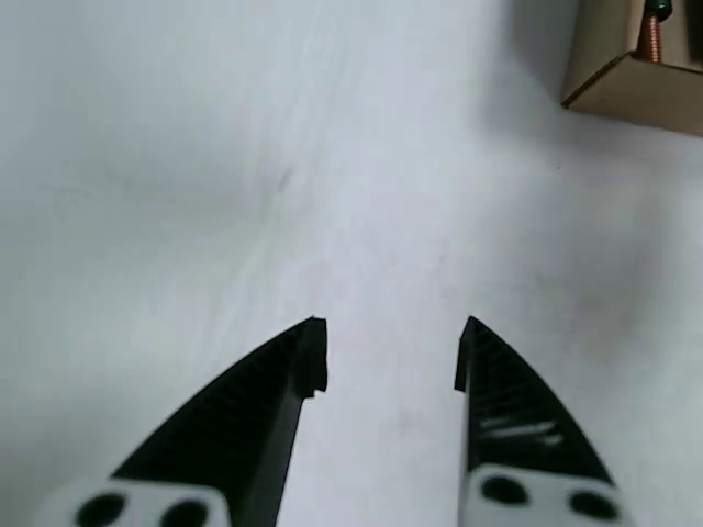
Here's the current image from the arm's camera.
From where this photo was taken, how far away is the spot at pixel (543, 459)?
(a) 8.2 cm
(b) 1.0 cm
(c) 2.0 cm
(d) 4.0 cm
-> (a)
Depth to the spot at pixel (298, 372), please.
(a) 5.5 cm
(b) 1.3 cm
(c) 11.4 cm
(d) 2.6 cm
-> (c)
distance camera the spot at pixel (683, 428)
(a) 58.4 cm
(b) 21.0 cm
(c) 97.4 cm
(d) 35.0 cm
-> (b)
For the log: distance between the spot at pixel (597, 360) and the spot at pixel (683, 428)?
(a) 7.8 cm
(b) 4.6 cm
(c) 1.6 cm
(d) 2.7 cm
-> (b)
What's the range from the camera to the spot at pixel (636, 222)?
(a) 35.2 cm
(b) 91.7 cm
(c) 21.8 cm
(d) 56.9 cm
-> (c)
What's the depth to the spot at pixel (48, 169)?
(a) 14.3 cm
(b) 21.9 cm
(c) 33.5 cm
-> (b)
